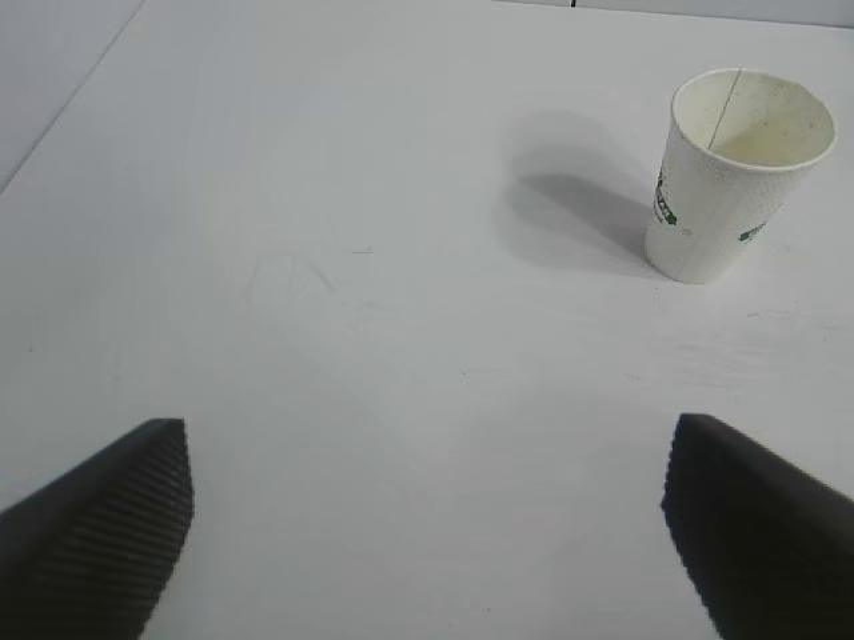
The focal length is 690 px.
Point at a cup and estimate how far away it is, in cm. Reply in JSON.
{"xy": [751, 132], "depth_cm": 43.5}
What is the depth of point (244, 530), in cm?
36.4
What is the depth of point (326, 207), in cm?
50.2
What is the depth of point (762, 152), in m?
0.435
